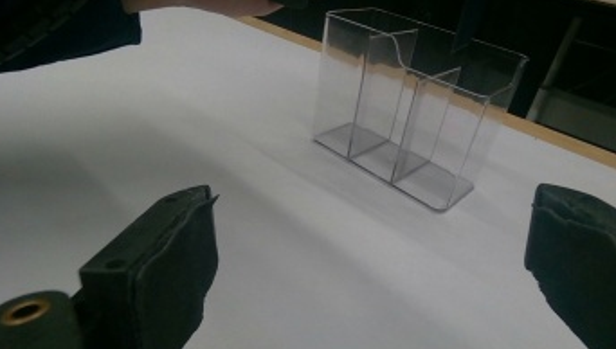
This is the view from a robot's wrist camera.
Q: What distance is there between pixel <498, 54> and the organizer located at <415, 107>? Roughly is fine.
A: Around 7 cm.
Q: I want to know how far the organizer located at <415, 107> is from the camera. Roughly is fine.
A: Its depth is about 24 cm.
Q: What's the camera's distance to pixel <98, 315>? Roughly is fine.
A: The depth is 6 cm.
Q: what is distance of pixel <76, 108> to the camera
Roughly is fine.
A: It's roughly 33 cm from the lens.
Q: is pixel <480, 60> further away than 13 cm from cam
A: yes
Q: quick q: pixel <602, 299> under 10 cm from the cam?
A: yes
